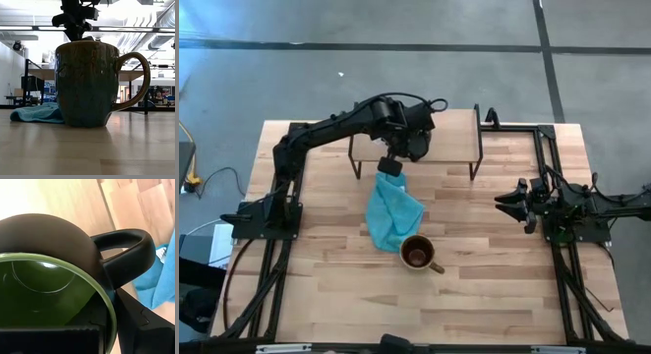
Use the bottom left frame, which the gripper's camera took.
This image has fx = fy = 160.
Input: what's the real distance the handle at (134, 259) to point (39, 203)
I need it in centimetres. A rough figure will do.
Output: around 14 cm
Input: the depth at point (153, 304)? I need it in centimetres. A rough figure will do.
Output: around 29 cm
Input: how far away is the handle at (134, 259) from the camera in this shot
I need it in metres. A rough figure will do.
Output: around 0.09 m
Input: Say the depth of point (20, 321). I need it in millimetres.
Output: around 126 mm
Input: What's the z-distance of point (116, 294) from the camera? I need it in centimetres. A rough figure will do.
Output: around 9 cm
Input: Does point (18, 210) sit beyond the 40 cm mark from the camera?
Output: no
